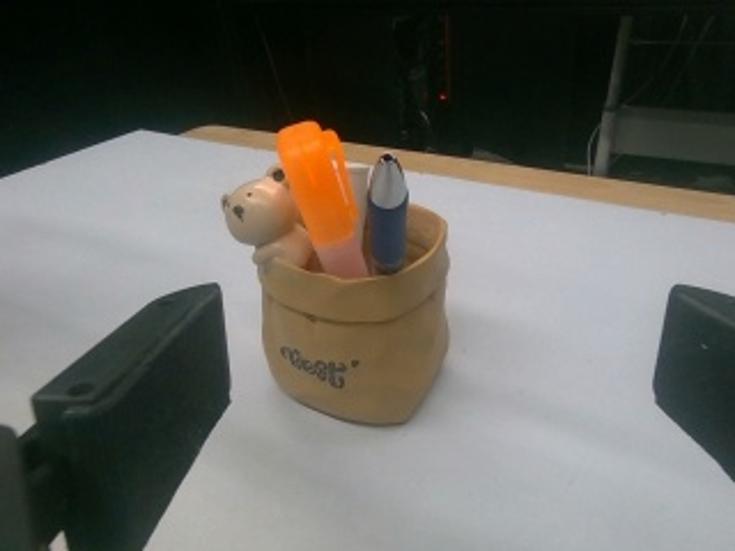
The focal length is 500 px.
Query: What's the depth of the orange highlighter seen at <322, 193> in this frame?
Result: Approx. 0.166 m
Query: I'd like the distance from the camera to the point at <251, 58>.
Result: Approx. 1.410 m
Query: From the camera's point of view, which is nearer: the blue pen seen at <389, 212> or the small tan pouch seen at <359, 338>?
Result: The blue pen
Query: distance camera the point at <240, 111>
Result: Approx. 1.447 m
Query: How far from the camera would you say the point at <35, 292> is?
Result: Approx. 0.336 m
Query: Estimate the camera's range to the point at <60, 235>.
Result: Approx. 0.406 m
